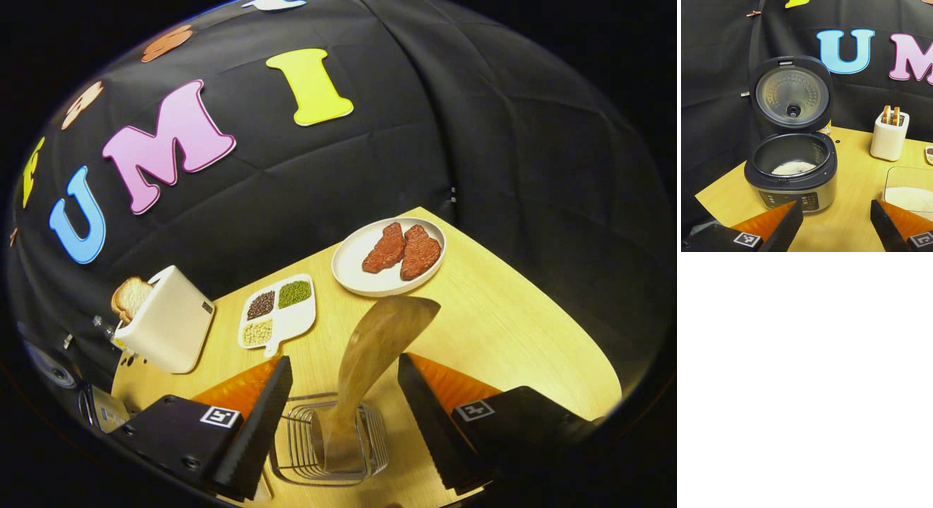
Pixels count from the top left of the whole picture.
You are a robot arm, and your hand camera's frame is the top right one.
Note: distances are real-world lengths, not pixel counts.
Input: Next, the distance between the spot at pixel <873, 58> and the spot at pixel <905, 140>.
Output: 51.5 cm.
Input: For the log: distance between the spot at pixel <728, 102> and the spot at pixel <752, 57>?
Output: 38.5 cm.
Input: Report the point-to-point distance between the spot at pixel <781, 142> and the spot at pixel <836, 202>.
Output: 26.5 cm.
Input: Give me the depth of the spot at pixel <905, 140>.
Output: 66.0 cm.
Input: Please tell me the depth of the spot at pixel <772, 34> as seen from the camera.
Output: 87.0 cm.
Input: Need depth of the spot at pixel <728, 102> from the camera.
Output: 92.2 cm.
